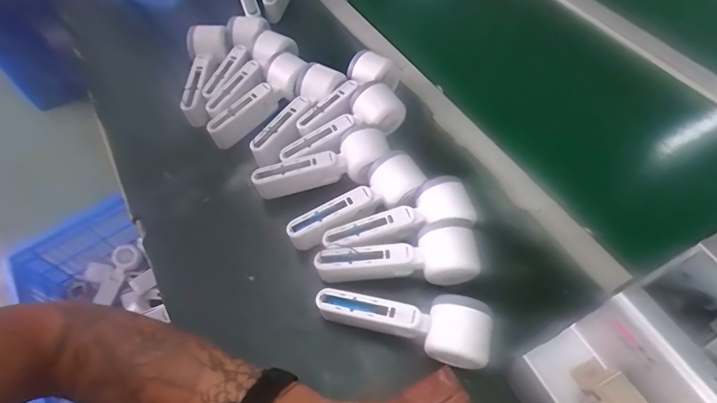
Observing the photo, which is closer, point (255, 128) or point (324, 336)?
point (324, 336)

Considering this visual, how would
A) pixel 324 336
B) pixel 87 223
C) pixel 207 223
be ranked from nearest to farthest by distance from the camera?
pixel 324 336
pixel 207 223
pixel 87 223

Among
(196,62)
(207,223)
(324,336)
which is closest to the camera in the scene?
(324,336)

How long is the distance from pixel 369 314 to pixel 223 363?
0.444 feet

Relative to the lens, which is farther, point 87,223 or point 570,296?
point 87,223

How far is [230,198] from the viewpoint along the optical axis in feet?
1.696

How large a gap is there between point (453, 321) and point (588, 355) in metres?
0.108

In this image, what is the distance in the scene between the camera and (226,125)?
52.8 cm

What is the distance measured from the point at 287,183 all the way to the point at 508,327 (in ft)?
0.938

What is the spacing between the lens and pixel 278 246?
496mm

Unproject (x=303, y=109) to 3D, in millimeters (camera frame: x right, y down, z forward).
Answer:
(-69, -115, 523)

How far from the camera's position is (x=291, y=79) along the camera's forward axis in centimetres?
54.5

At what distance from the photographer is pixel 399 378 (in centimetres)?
42.4

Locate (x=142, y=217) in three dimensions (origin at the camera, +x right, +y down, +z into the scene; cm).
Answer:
(-25.8, 1.9, 49.7)

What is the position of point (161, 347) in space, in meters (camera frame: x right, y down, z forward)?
(-0.158, 0.117, 0.334)

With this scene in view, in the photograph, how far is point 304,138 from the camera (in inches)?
19.90

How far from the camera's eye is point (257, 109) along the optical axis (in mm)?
544

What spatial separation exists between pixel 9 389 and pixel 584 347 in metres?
0.432

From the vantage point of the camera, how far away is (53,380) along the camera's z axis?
31.8cm

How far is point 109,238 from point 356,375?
699 mm

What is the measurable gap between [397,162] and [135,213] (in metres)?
0.321

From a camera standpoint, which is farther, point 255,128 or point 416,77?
point 416,77

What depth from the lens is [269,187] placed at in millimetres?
487
